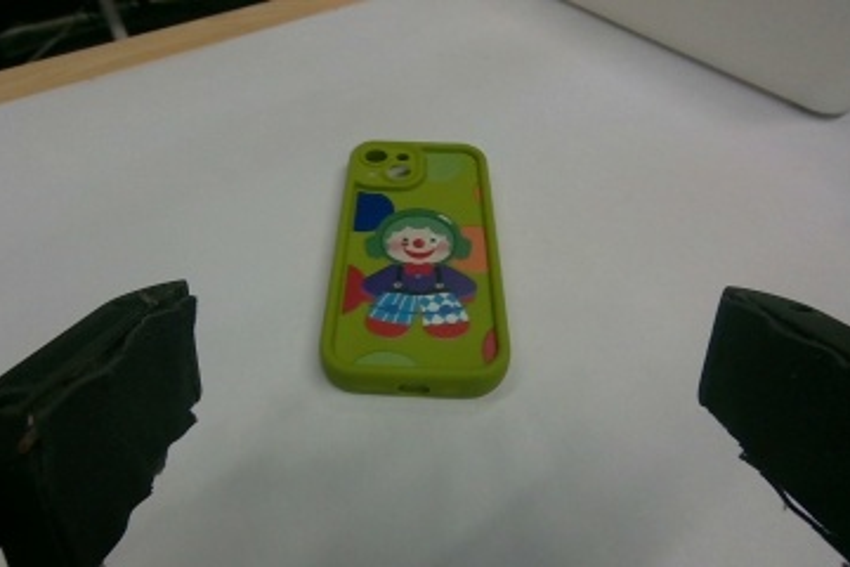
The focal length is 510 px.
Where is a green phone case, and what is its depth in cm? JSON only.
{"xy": [416, 329], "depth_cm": 20.8}
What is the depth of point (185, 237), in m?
0.257
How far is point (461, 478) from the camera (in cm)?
18.2
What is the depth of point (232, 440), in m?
0.190
